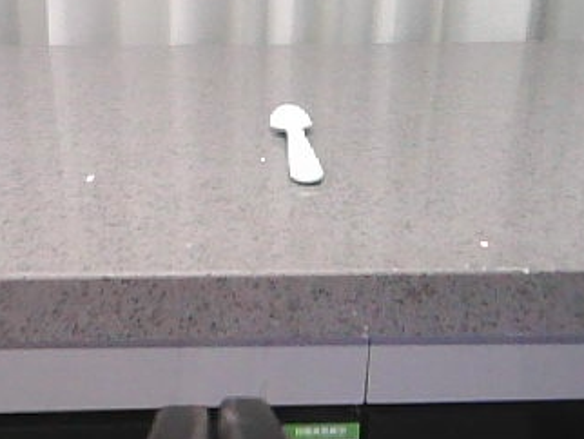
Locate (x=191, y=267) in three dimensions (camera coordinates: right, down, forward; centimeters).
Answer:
(-5.3, 2.5, 46.7)

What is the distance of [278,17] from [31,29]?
0.297m

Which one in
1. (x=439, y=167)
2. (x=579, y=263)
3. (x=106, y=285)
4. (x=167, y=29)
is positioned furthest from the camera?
(x=167, y=29)

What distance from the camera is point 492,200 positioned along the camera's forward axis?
0.578m

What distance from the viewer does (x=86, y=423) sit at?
0.495 m

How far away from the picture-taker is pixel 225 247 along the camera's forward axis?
0.495 meters

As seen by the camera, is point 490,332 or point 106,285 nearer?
point 106,285

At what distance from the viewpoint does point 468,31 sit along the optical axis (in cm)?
111.1

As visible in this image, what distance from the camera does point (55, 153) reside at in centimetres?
64.6

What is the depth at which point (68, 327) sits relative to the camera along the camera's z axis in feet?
1.520

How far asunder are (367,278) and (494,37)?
0.705 metres

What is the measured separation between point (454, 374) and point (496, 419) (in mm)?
42

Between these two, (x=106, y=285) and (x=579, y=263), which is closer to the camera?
(x=106, y=285)

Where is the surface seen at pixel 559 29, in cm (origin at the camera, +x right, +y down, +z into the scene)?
(31.8, -22.7, 112.9)

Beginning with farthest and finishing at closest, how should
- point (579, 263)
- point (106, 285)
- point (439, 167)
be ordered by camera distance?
point (439, 167) > point (579, 263) > point (106, 285)

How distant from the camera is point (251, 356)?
492mm

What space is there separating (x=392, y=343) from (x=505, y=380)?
0.225ft

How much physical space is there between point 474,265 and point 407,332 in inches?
1.95

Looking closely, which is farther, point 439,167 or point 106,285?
point 439,167

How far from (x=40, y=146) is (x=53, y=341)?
9.24 inches

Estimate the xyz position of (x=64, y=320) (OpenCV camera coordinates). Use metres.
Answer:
(-0.119, 0.053, 0.461)

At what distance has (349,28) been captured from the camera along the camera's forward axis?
1.107 meters

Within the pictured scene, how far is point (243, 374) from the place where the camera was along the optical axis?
0.497m
